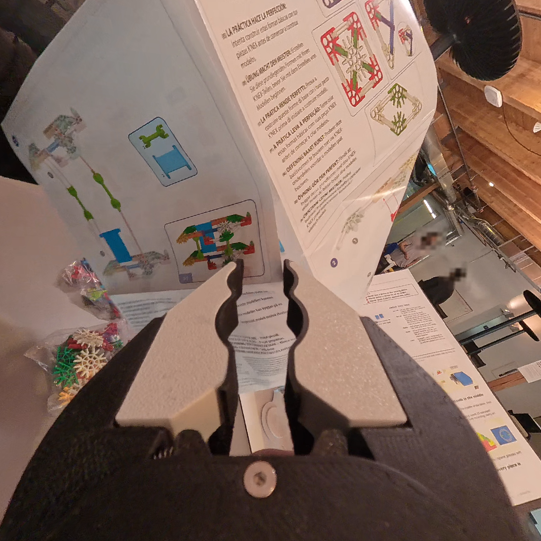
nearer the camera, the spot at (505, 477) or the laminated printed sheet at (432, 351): the spot at (505, 477)
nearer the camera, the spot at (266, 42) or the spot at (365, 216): the spot at (266, 42)
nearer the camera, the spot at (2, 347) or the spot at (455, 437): the spot at (455, 437)
